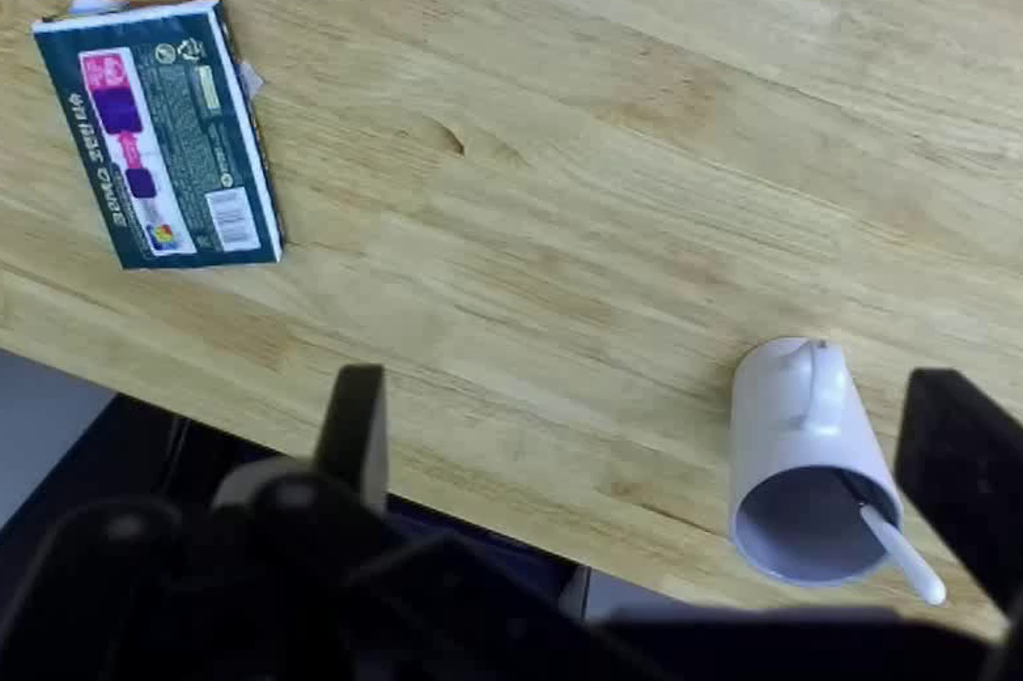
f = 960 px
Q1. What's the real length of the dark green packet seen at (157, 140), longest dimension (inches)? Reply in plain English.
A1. A ruler laid along the dark green packet seen at (157, 140) would read about 6.4 inches.

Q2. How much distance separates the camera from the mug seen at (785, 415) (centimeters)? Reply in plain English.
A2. From where the picture was taken, the mug seen at (785, 415) is about 50.7 centimeters away.

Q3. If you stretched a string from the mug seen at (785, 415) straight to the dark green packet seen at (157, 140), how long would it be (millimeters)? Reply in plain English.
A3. A straight line from the mug seen at (785, 415) to the dark green packet seen at (157, 140) would be 385 millimeters long.

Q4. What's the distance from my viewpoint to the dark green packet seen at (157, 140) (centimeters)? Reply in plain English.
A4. The dark green packet seen at (157, 140) lies at roughly 56.1 centimeters from the camera.

